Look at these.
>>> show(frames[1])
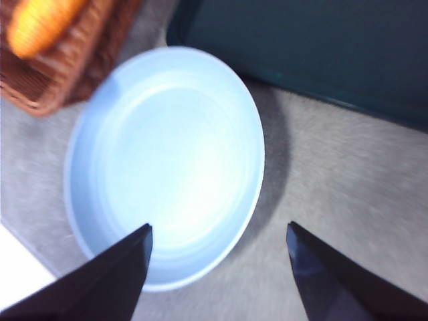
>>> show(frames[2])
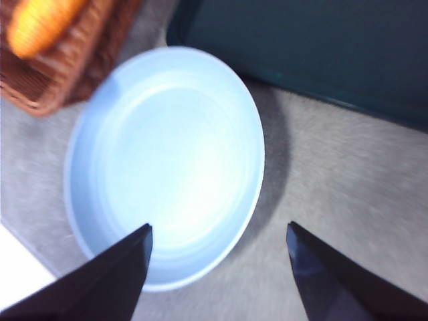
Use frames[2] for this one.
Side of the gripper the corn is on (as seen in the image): left
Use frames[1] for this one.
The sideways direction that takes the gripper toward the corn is left.
